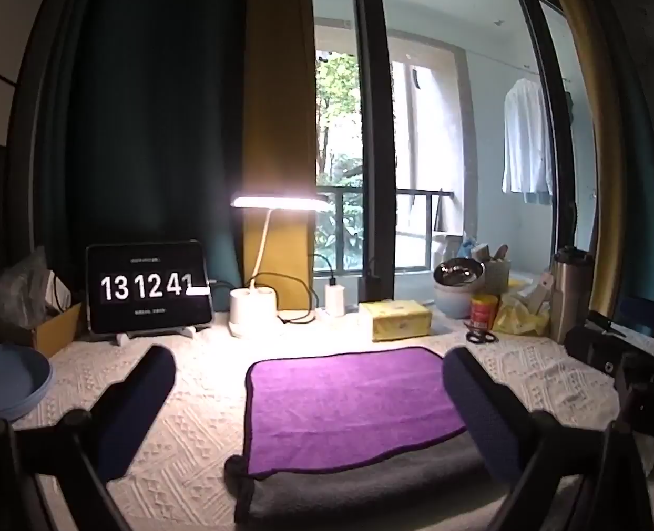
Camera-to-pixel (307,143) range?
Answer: The camera is 600 millimeters from pixel (307,143).
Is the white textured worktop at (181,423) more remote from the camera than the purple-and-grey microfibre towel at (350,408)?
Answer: No.
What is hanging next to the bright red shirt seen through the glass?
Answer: The hanging shirt is white, not red.
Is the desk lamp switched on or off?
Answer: Switched on
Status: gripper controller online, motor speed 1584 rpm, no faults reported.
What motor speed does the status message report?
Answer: The reported motor speed is 1584 rpm.
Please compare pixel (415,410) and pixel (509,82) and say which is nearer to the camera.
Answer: It looks like pixel (415,410) is nearer.
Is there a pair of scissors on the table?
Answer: Yes, a pair of scissors is lying on the table.
